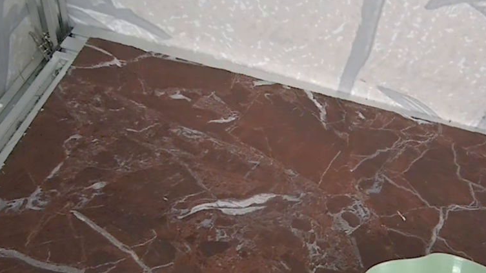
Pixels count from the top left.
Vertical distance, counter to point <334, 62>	0.022 meters
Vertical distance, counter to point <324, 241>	0.000 meters
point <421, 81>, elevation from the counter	0.027 meters
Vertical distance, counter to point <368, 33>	0.072 meters
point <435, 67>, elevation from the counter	0.052 meters
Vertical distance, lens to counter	0.358 meters
